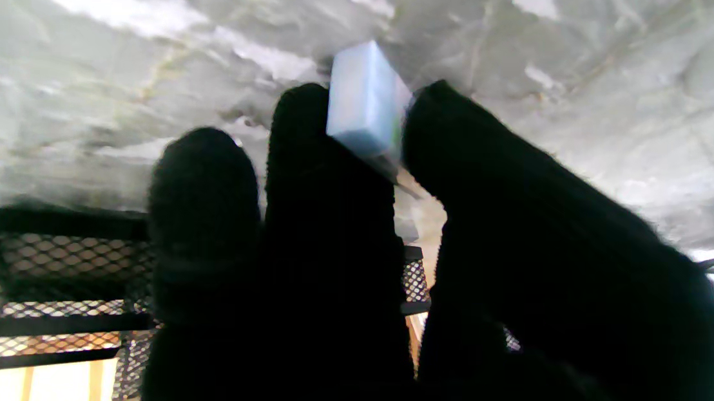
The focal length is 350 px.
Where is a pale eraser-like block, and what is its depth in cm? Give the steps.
Pixel: (369, 98)
Endpoints: (358, 157), (378, 46)
Size in pixels = √((378 - 358)² + (157 - 46)²) = 113 px
Actual size ≈ 2.8 cm
Distance = focal length × actual size / size in pixels = 350 × 2.8 / 113 = 8.7 cm
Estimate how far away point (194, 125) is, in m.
0.092
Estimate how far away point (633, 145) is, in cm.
14.4
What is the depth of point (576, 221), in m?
0.068
